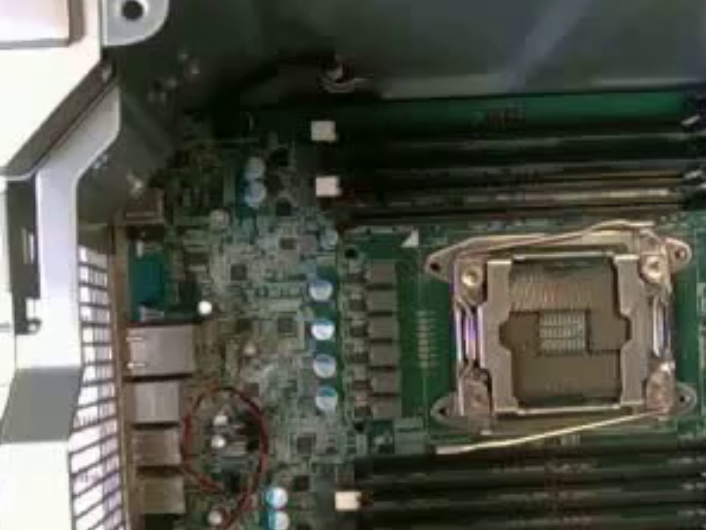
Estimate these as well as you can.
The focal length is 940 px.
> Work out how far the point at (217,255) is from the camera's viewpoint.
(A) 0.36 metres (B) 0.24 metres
(A) 0.36 metres
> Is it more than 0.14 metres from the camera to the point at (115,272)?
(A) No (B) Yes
(B) Yes
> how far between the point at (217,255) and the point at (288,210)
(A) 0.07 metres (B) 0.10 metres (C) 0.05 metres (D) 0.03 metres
(D) 0.03 metres
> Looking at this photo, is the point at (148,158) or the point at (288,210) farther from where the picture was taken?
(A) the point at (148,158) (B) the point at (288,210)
(B) the point at (288,210)
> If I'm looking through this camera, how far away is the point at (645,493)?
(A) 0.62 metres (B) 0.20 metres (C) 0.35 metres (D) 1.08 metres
(C) 0.35 metres
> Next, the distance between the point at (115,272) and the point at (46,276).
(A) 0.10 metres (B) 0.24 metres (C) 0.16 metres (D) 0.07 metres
(A) 0.10 metres
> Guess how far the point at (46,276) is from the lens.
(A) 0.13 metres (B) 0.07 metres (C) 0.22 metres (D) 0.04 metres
(C) 0.22 metres
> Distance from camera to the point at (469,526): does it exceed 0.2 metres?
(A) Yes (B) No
(A) Yes
